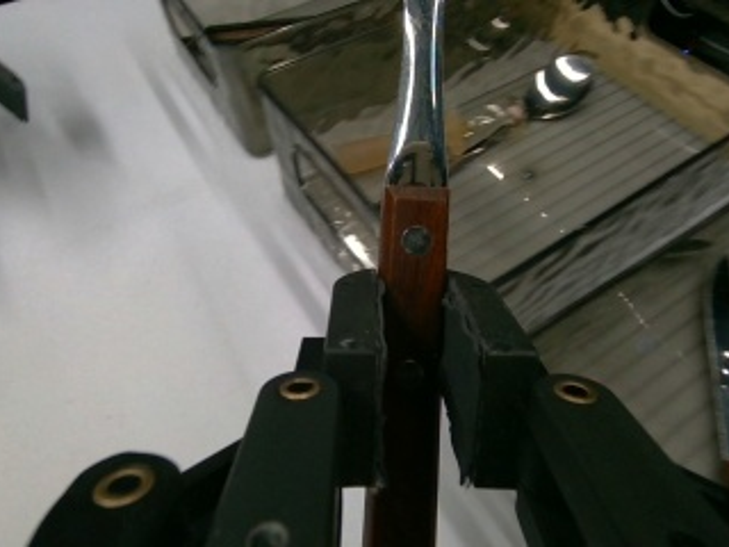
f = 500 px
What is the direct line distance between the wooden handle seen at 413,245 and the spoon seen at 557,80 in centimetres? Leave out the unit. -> 27.7
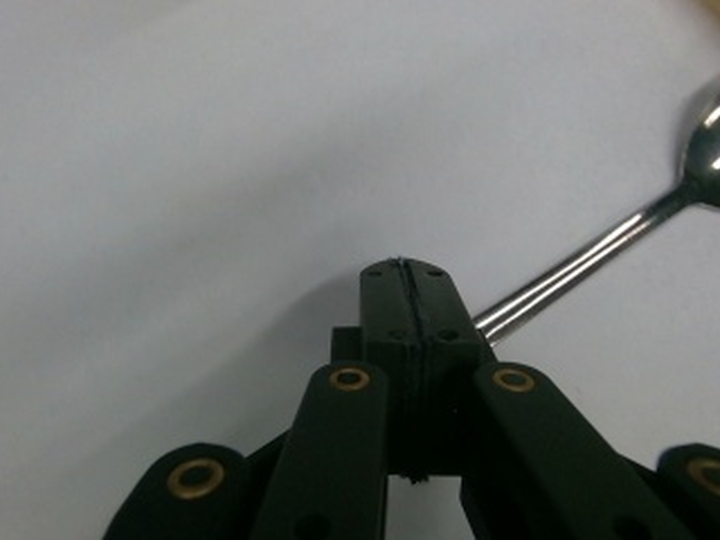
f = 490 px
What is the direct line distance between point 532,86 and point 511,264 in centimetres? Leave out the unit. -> 5.2
